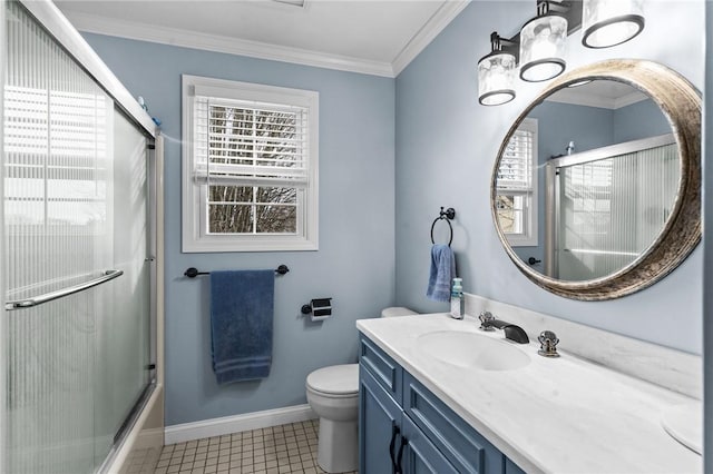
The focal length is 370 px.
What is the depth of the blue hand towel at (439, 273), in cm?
181.5
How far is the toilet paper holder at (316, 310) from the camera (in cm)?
237.5
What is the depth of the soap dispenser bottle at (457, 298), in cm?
171.6
